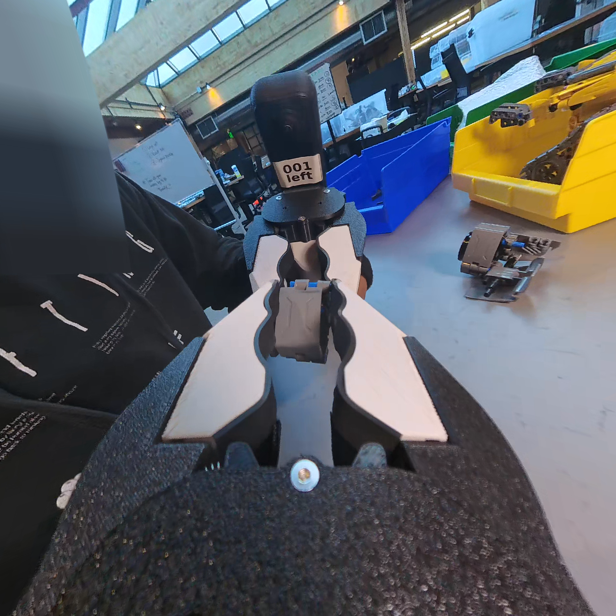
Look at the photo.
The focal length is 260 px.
true distance the table seen at [500, 383] to pixel [432, 161] (mm) = 468
greater camera distance (the table seen at [500, 383], pixel [204, 180]) = pixel [204, 180]
pixel [427, 166] depth value (mm) = 478
sensor-to-pixel [432, 161] distance (mm) = 490
est. distance pixel [510, 534] to pixel [163, 439] (mm) = 73
